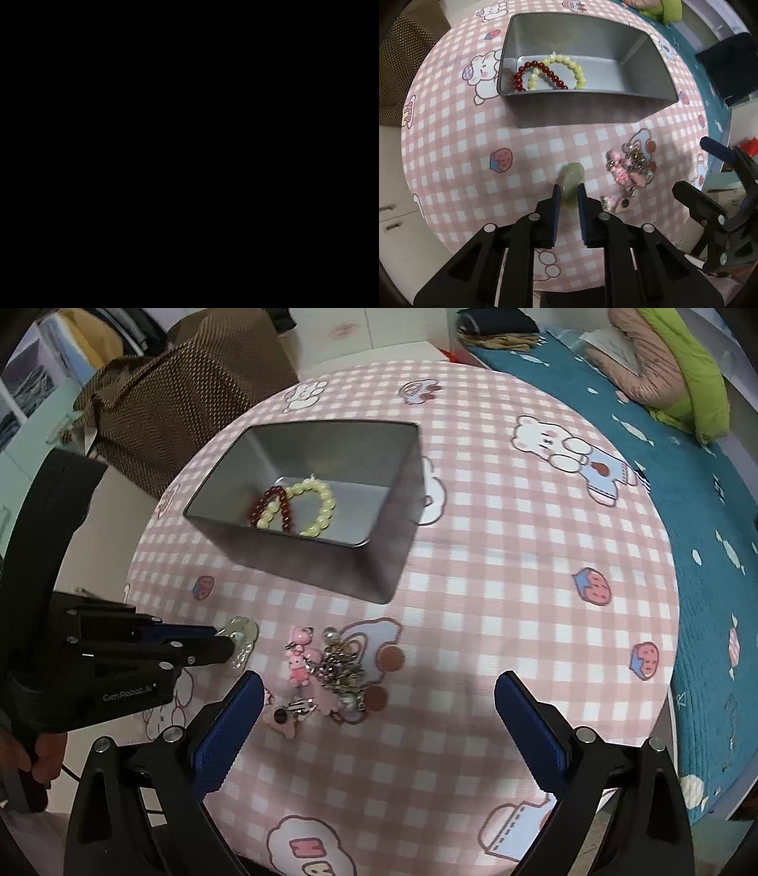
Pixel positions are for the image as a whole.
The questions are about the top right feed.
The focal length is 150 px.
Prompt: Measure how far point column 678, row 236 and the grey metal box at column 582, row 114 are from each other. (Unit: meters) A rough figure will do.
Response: 0.24

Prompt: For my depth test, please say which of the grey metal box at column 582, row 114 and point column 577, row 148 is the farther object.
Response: point column 577, row 148

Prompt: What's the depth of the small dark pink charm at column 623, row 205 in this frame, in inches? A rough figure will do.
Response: 6

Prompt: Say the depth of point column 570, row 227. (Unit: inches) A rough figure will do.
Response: 5

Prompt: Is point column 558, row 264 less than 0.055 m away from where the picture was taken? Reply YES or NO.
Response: NO

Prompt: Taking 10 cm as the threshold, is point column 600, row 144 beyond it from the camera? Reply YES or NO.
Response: YES

